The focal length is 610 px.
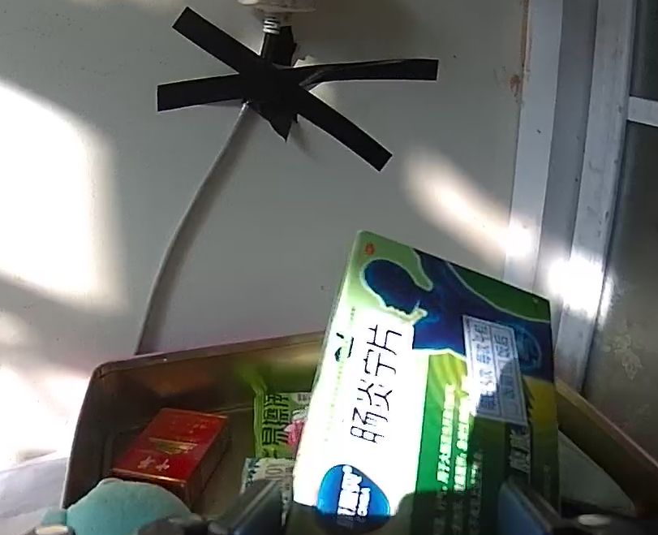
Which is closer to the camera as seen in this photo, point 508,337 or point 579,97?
point 508,337

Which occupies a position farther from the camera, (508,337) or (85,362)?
(85,362)

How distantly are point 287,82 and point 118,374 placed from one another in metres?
0.246

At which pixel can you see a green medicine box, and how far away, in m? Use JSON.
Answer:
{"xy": [445, 416], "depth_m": 0.164}

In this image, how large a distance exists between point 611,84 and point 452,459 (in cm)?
46.8

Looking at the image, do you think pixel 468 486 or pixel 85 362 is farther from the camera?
pixel 85 362

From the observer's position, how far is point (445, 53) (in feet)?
1.640

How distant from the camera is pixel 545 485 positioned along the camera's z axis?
158 mm

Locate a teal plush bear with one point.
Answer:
(125, 514)

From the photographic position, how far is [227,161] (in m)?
0.439

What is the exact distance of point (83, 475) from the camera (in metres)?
0.324

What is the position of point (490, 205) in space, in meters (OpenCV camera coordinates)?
(0.155, -0.062, 0.575)

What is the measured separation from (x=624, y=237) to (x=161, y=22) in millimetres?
442

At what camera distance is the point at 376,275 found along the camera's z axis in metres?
0.198

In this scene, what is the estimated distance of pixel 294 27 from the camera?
0.430 metres

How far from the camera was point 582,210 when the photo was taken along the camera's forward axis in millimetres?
554

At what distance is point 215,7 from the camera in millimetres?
399

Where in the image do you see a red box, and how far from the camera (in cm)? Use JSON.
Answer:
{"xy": [171, 456], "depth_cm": 37.8}

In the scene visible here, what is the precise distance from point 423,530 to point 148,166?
0.340 metres

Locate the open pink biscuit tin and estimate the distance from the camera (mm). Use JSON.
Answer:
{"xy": [112, 382], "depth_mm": 421}

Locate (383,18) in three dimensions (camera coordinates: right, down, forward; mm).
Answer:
(40, -203, 462)
